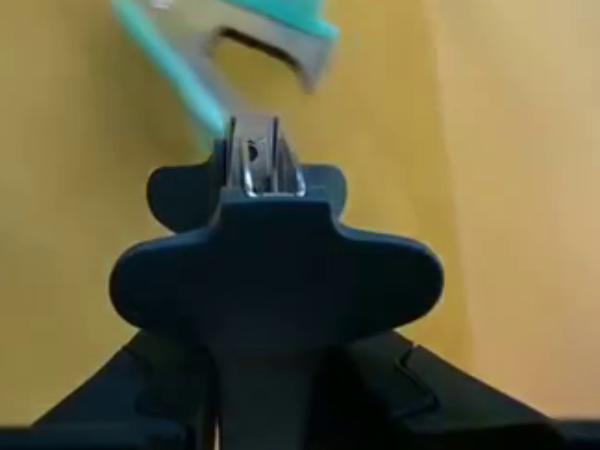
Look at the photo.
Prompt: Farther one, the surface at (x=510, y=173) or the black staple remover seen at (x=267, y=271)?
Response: The surface at (x=510, y=173)

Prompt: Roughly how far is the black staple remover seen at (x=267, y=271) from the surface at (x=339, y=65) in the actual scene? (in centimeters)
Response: Around 12.4 cm

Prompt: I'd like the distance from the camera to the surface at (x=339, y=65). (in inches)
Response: Around 7.2 in

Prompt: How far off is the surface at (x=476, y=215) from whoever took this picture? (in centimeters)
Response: Around 19.4 cm

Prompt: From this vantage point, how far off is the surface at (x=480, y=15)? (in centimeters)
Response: Around 19.9 cm

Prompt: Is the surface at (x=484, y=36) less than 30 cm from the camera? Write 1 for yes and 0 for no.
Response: 1

